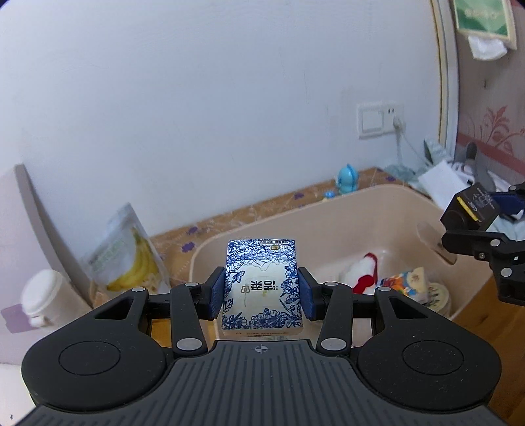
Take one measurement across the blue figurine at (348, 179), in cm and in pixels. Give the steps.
Physical span ~ 4.7 cm
Opposite edges: (336, 178), (358, 180)
Span in pixels = sqrt((358 - 336)**2 + (180 - 178)**2) = 22 px
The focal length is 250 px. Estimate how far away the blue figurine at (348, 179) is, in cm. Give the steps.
Depth = focal length * physical span / span in pixels = 250 * 4.7 / 22 = 53.4 cm
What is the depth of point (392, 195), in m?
0.309
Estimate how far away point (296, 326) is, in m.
0.120
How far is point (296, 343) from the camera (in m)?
0.062
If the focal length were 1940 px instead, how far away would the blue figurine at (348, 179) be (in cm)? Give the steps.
Depth = focal length * physical span / span in pixels = 1940 * 4.7 / 22 = 414.5 cm
